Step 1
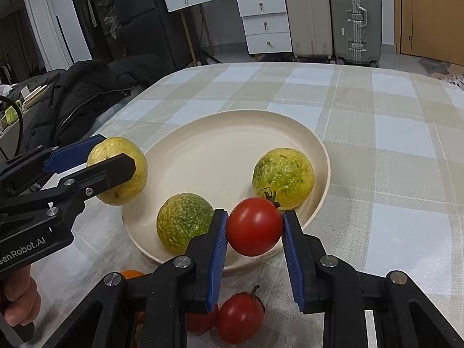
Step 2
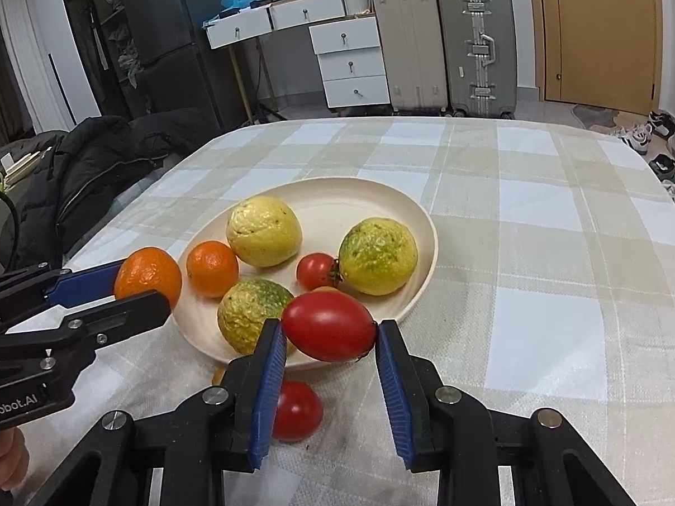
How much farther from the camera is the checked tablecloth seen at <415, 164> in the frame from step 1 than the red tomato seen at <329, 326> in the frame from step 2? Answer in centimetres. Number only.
7.1
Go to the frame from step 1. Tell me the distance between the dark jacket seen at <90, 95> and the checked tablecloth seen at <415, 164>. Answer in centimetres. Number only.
73.2
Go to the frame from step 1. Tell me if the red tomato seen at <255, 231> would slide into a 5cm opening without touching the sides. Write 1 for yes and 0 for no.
1
